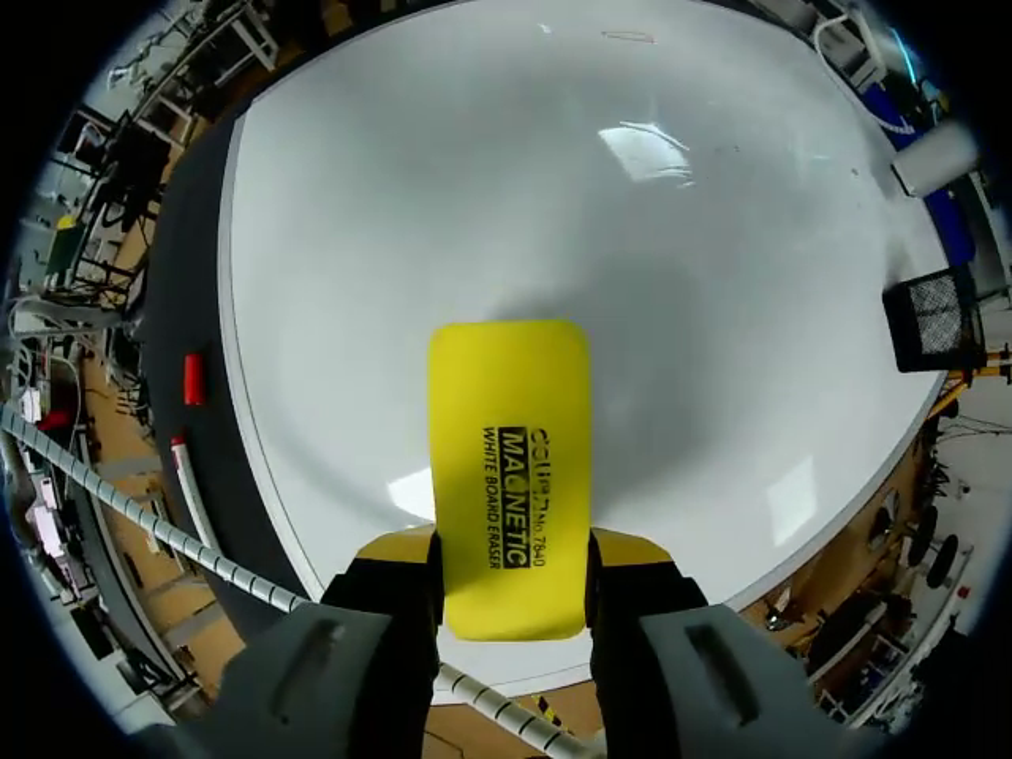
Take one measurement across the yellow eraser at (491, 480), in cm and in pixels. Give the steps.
Real size ≈ 4.3 cm
Opposite edges: (434, 480), (590, 480)
Apparent size = 590 - 434 = 156 px
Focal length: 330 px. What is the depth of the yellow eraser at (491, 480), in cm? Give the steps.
Depth = focal length · real size / apparent size = 330 · 4.3 / 156 = 9.1 cm
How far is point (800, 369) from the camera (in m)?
0.142
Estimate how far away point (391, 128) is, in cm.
16.0
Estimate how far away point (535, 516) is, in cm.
8.7
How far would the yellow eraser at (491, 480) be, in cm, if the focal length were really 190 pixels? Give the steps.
Depth = focal length · real size / apparent size = 190 · 4.3 / 156 = 5.2 cm
